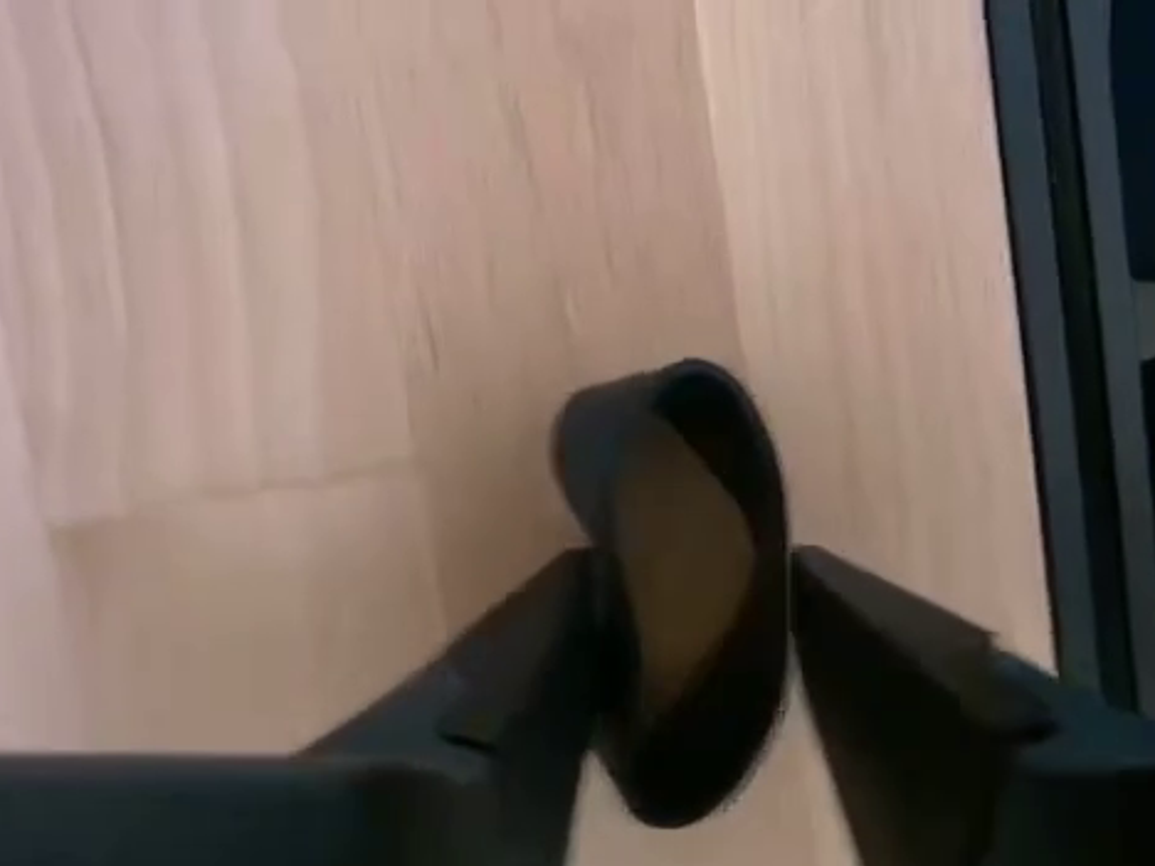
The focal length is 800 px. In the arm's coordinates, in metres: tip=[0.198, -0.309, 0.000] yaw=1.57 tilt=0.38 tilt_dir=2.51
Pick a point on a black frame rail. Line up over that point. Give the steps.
Black frame rail: pixel (1074, 346)
Where the gripper would land: (685, 591)
Error right in the image ≈ 0.062 m
Error up in the image ≈ 0.034 m
Image right, in the arm's axes = (cos(yaw), sin(yaw)) = (cos(1.57), sin(1.57)) = (0.001, 1.000)
Image up, in the arm's axes = (-sin(yaw), cos(yaw)) = (-1.000, 0.001)
Move = error right × image right + error up × image up = 0.062 × (0.001, 1.000) + 0.034 × (-1.000, 0.001) = (-0.034, 0.062) m
New position = tip + move = (0.198, -0.309) + (-0.034, 0.062) = (0.164, -0.247) m
Distance to move = √((-0.034)² + 0.062²) = 0.071 m
Lined up before the move (within 0.02 m)? 0.071 ≥ 0.02, so no
